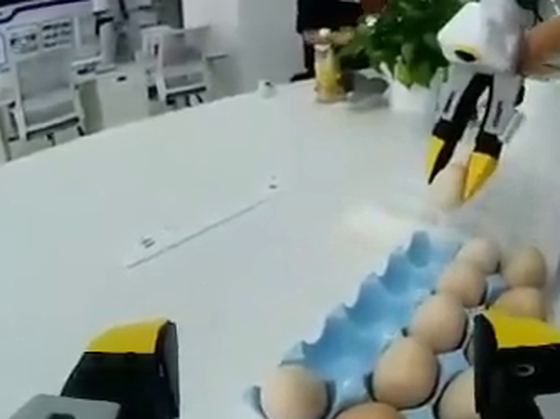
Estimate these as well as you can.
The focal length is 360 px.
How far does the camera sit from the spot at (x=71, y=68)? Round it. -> 201 cm
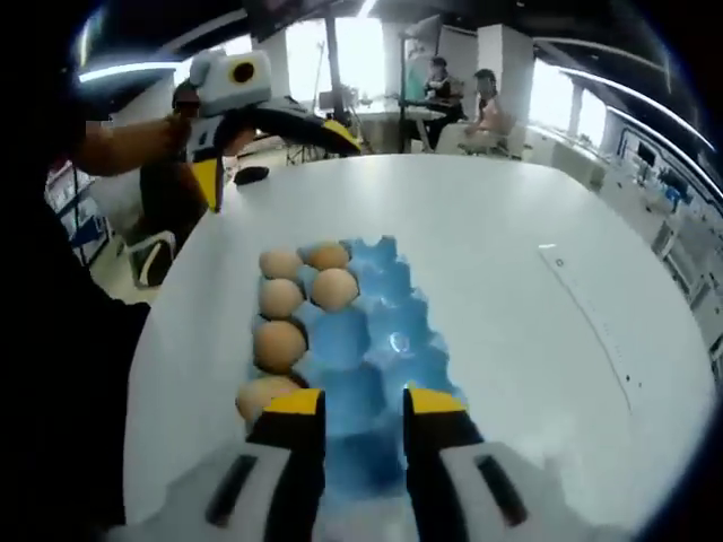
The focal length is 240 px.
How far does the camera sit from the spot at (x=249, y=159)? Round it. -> 318 cm
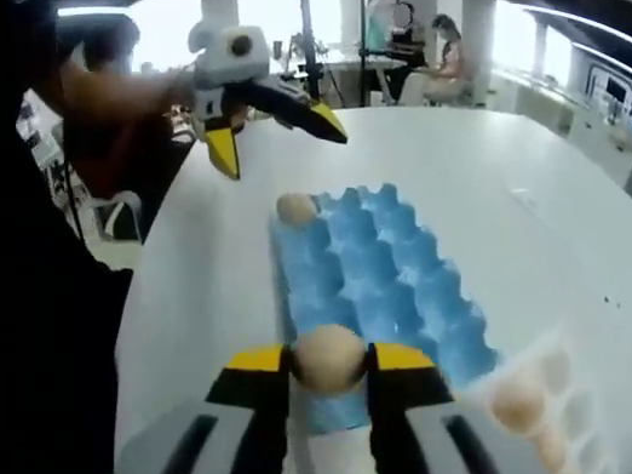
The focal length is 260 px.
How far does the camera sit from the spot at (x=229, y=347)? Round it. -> 20 cm
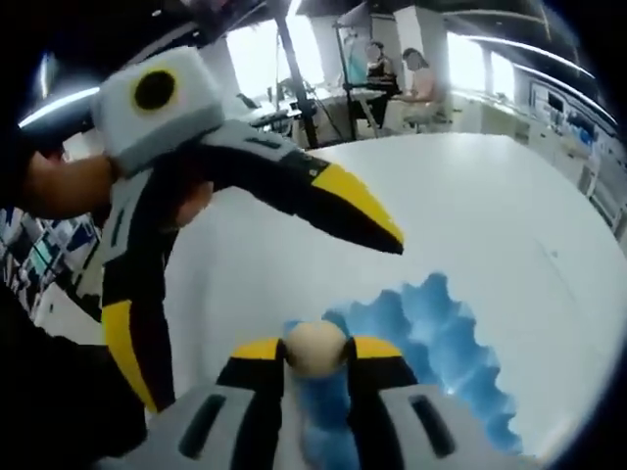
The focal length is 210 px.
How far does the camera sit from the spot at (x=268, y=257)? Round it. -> 25 cm
